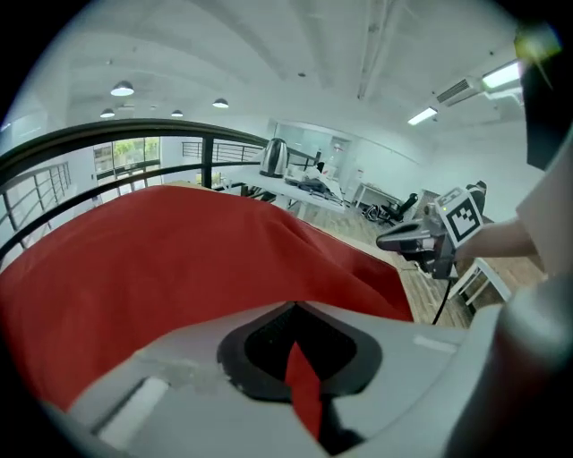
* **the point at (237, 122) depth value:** 14.4 feet
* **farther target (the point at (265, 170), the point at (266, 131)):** The point at (266, 131)
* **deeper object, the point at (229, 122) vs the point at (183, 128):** The point at (229, 122)
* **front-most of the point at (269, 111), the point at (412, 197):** The point at (412, 197)
